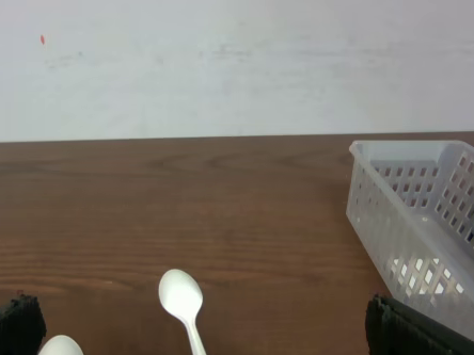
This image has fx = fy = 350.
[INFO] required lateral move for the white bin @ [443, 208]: right
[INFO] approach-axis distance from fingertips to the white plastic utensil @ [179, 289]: 7 in
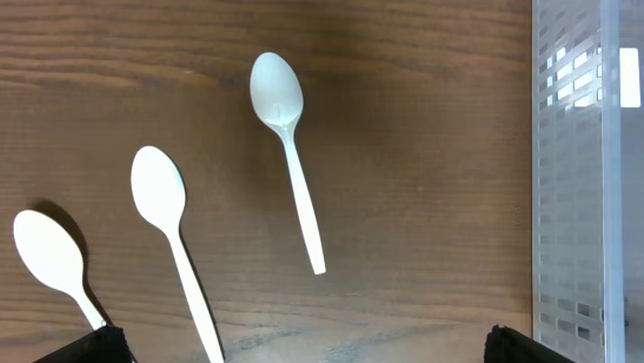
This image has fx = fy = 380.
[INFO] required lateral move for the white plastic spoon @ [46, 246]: left
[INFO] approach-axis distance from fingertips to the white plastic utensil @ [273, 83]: 9 in
